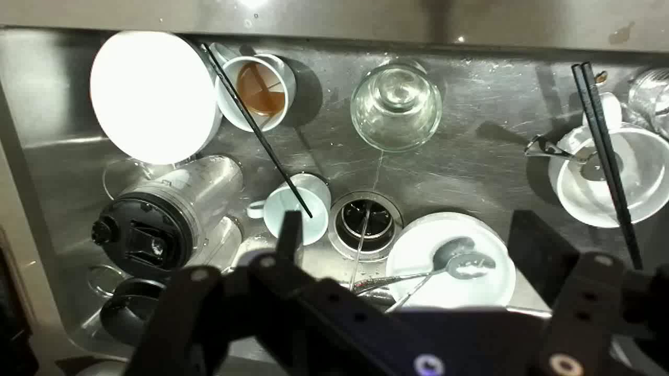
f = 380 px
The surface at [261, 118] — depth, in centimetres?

48.9 cm

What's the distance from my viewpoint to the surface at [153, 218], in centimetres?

37.4 cm

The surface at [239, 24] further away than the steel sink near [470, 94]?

no

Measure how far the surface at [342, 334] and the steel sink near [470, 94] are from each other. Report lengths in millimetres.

442 mm

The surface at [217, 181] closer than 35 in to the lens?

yes

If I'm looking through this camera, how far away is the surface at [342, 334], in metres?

0.080 m

